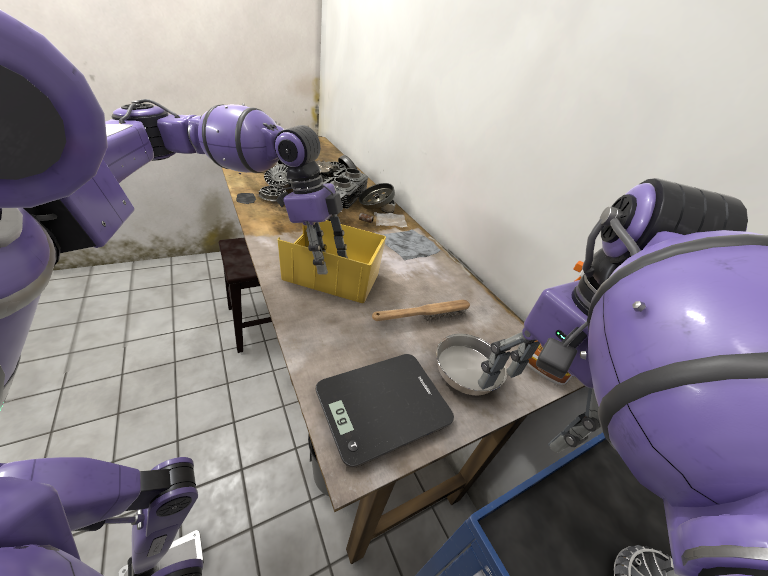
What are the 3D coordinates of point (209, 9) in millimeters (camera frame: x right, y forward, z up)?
(-800, 1494, 1276)

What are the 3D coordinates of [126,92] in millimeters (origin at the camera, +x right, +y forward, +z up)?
(-1215, 1539, 923)

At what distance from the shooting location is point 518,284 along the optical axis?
875mm

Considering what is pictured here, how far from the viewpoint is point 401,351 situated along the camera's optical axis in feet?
2.38

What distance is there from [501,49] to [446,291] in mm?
616

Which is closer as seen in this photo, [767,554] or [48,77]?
[767,554]

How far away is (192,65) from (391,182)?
117.7 centimetres

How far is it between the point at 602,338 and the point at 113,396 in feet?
5.76

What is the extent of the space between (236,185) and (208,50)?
874 mm

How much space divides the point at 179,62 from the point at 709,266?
2094 mm

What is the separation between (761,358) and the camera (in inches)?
4.88

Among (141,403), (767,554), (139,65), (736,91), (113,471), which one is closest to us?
(767,554)

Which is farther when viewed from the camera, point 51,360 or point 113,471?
point 51,360

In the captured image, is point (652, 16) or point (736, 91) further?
point (652, 16)

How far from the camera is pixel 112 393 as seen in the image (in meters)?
1.36

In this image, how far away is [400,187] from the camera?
1.31 metres

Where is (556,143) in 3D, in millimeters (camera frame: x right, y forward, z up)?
(379, 716, 317)

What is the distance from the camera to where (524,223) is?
2.705ft

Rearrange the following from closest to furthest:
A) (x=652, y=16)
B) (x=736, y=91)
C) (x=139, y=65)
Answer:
(x=736, y=91) → (x=652, y=16) → (x=139, y=65)

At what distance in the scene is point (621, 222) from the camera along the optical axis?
0.840 ft

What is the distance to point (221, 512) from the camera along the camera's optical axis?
1103 mm

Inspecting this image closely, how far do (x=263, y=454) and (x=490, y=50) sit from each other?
1.51 metres

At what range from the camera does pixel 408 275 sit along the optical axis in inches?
37.73
